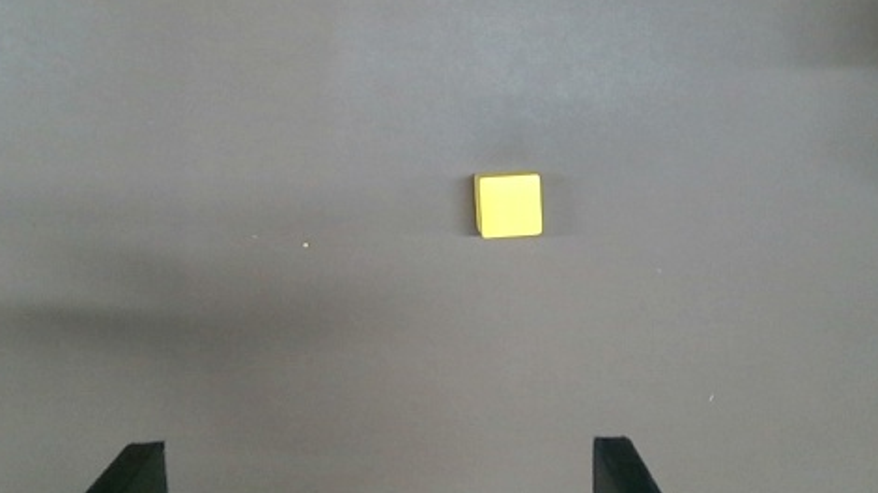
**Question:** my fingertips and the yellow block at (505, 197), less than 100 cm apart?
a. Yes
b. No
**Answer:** a

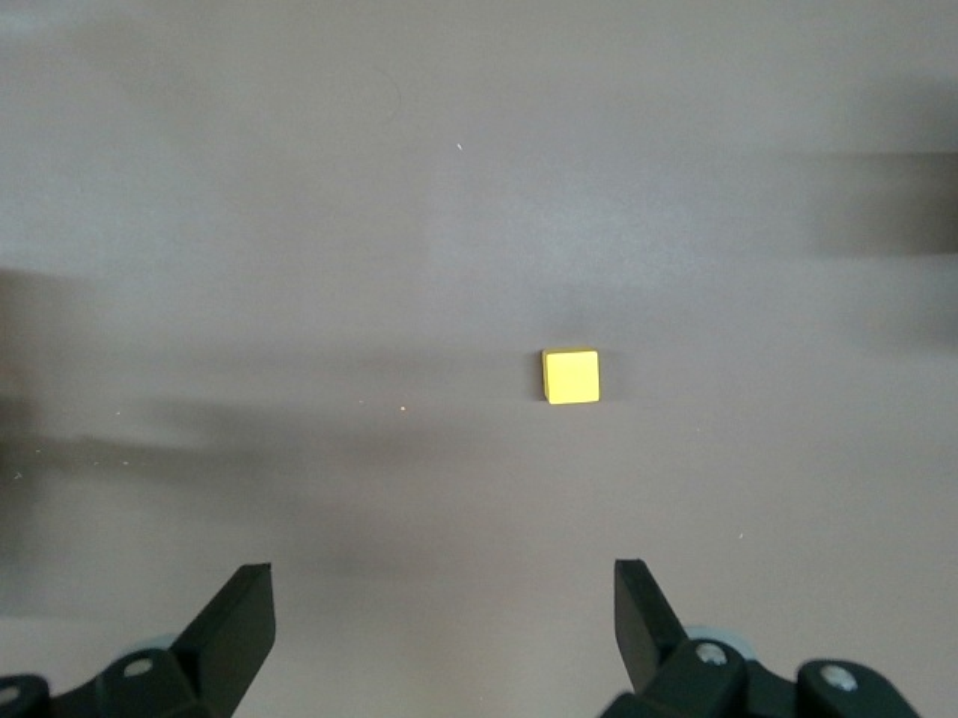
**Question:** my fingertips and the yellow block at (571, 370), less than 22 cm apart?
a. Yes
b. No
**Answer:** b

